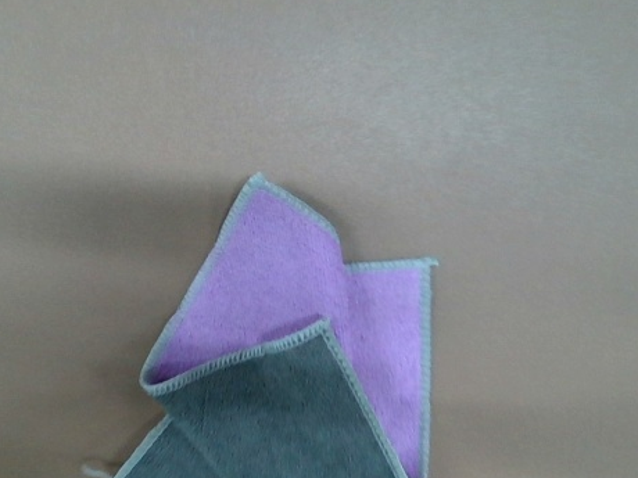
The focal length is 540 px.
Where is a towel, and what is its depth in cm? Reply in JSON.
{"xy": [287, 372], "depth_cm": 26.3}
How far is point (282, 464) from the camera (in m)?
0.283
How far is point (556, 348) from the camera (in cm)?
27.2
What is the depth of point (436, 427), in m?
0.287
